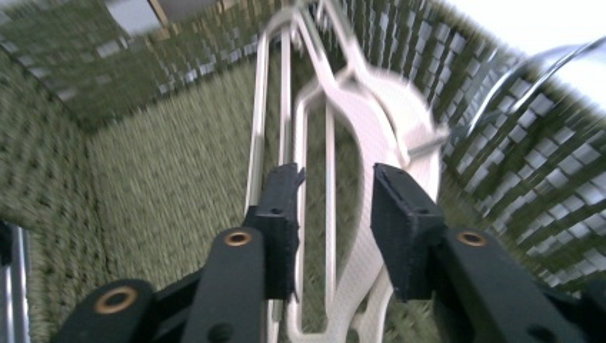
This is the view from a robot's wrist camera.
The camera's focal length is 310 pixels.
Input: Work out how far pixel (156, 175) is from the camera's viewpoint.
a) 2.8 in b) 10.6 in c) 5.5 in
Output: b
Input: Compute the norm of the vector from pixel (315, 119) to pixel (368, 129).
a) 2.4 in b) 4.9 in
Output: b
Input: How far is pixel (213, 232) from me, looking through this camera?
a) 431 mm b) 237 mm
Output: b
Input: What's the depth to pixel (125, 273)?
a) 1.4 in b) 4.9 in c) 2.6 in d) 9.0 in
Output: d
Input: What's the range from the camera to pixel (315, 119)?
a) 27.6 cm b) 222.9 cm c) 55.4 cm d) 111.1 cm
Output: a
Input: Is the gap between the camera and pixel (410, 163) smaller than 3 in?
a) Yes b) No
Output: b
